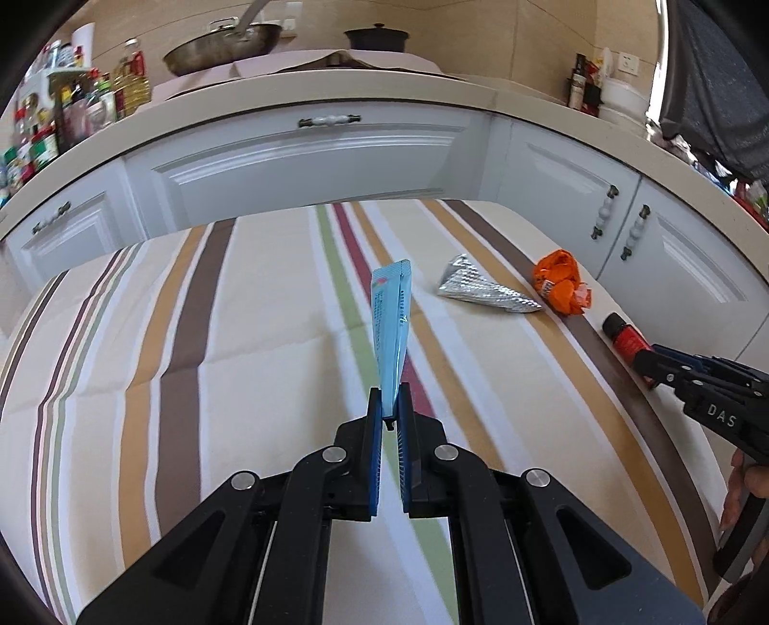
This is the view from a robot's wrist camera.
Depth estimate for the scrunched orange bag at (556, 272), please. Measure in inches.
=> Roughly 8.0 in from the viewpoint.
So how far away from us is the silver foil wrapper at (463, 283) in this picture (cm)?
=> It's roughly 20.5 cm from the lens.
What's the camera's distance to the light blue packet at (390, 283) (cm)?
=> 14.8 cm, roughly.
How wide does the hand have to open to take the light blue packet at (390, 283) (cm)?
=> About 1.5 cm, judging by the image.
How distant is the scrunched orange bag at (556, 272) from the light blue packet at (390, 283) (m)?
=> That's roughly 0.143 m.
